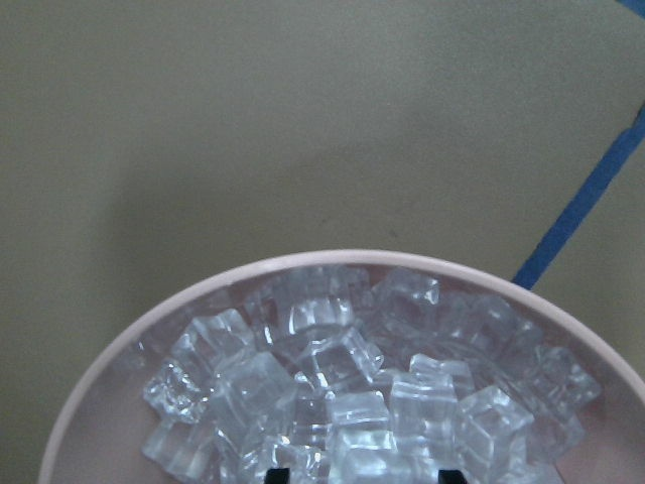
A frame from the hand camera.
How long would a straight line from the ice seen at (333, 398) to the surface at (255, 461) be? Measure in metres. 0.041
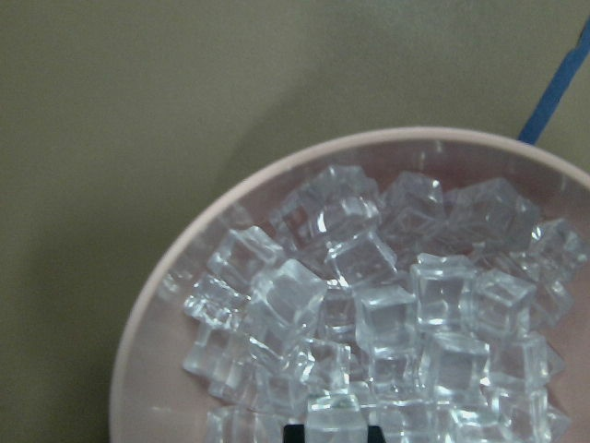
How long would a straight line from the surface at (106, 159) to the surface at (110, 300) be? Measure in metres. 0.096
